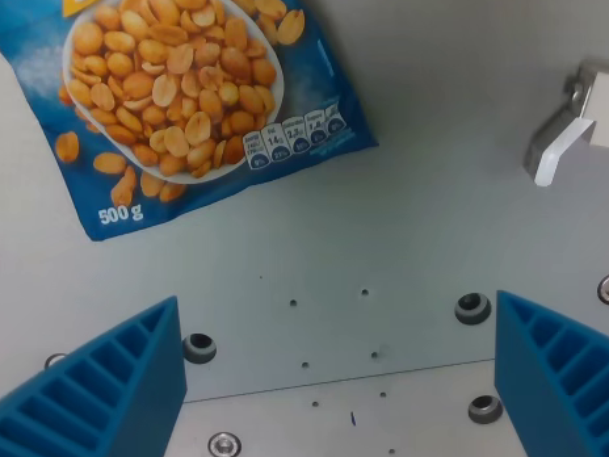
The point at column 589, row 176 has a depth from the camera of 16.5 inches.
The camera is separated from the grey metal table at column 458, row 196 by 16.7 inches.
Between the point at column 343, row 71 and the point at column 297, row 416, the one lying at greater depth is the point at column 297, row 416.
